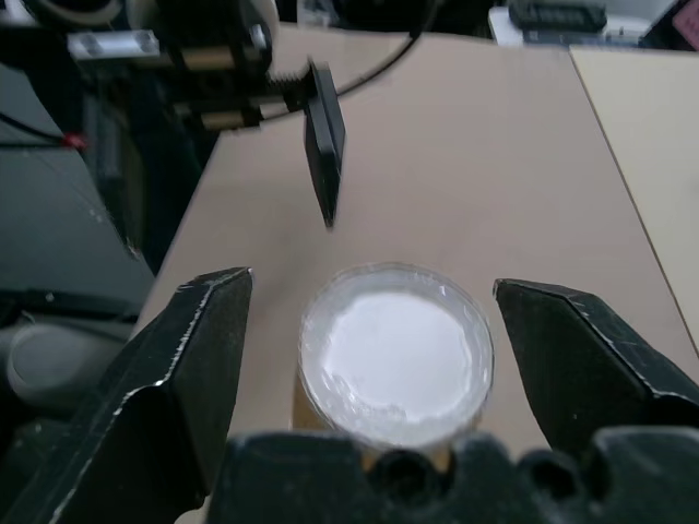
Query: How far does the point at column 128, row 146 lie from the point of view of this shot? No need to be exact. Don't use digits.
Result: Seventeen centimetres.
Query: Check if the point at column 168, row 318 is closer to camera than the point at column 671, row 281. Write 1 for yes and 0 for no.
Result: 1
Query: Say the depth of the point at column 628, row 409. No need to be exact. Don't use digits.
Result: Six centimetres.
